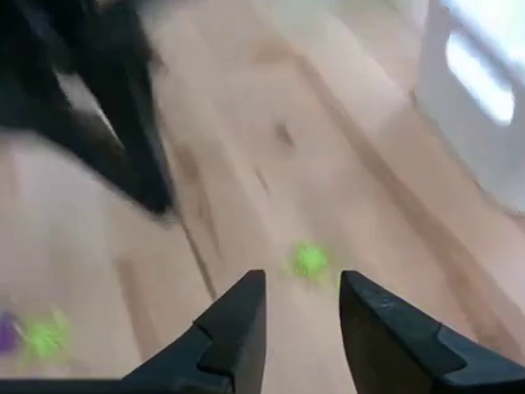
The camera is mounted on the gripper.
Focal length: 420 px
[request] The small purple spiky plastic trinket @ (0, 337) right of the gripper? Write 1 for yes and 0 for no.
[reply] 0
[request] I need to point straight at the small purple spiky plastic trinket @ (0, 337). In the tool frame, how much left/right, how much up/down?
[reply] Move 0.155 metres to the left and 0.078 metres down.
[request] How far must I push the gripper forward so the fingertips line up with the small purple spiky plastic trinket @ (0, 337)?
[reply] 0.088 metres ahead.
